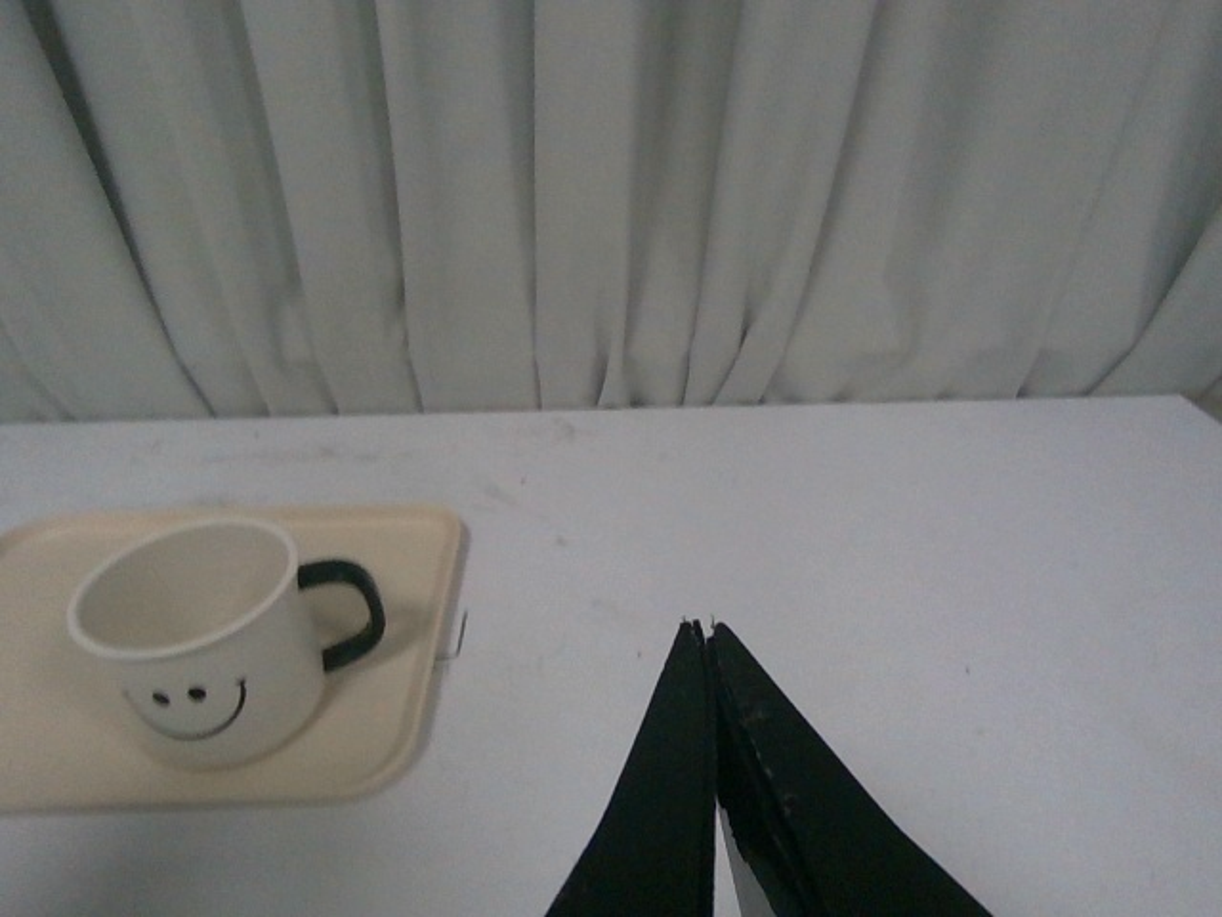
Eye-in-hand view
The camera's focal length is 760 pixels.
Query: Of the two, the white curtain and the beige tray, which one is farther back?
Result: the white curtain
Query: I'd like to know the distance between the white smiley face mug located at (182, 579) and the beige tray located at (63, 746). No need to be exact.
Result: 4 inches
